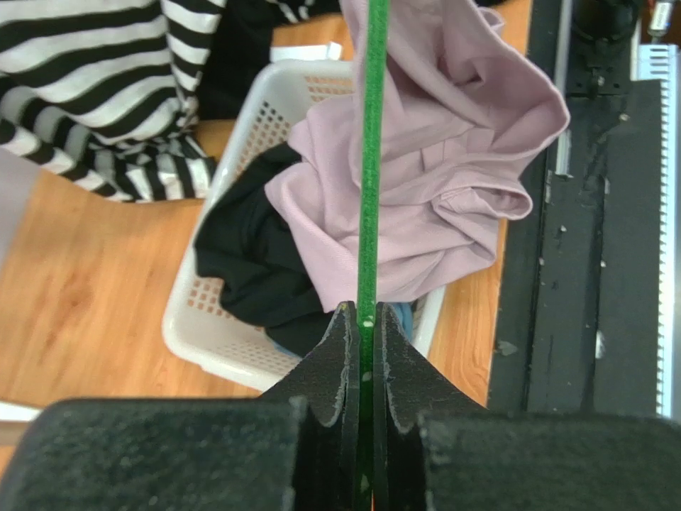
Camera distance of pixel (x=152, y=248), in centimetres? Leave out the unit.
64

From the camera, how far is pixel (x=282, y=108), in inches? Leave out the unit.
22

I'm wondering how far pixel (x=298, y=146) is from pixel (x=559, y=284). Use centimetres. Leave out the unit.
30

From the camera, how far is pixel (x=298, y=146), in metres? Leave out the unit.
0.41

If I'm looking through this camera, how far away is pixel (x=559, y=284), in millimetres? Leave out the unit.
473

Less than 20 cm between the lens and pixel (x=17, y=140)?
no

